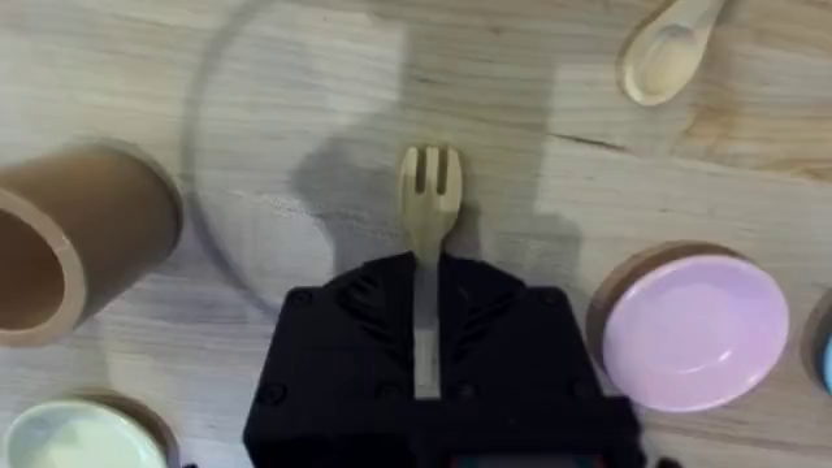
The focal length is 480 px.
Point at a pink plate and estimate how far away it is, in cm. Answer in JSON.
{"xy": [697, 325], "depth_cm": 21.1}
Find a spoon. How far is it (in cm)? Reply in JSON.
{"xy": [666, 52], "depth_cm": 17.5}
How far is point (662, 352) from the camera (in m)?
0.217
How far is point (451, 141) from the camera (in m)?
0.191
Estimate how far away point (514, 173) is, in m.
0.195
